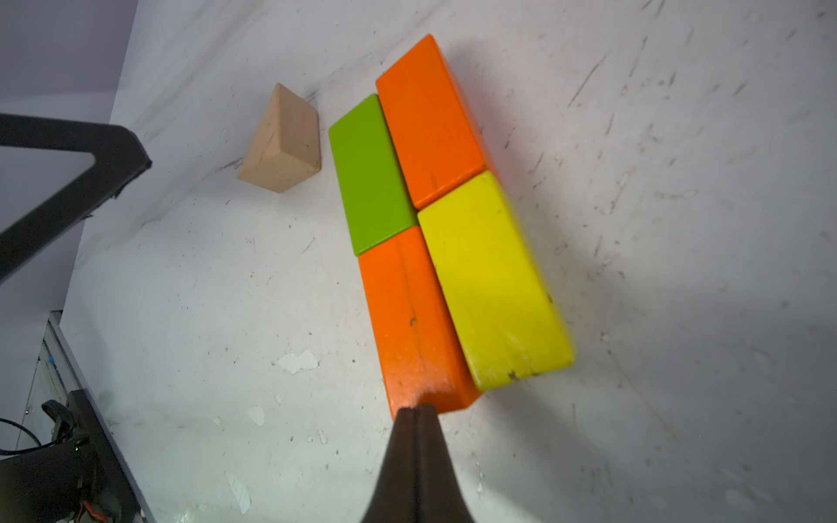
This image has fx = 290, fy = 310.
Find the true width of the yellow block seen at (512, 333). In centimetres, please. 3.0 cm
Give me the depth of the yellow block seen at (512, 333). In centimetres, please. 8.6 cm
How much is the distance from the orange block seen at (420, 351) to the green block seen at (379, 208) in centimetres? 5.3 cm
